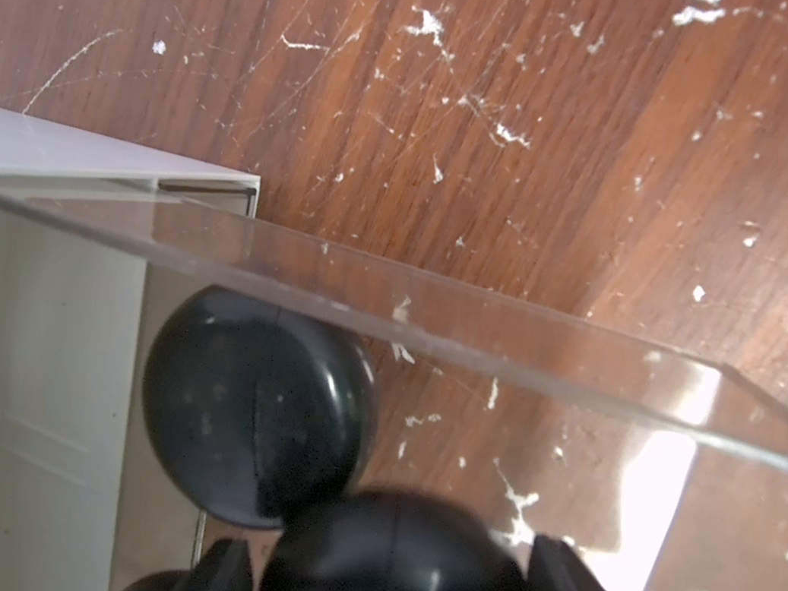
In the left-right direction, the black earphone case at (x=395, y=586) is displaced from the claw by 0.2 centimeters right.
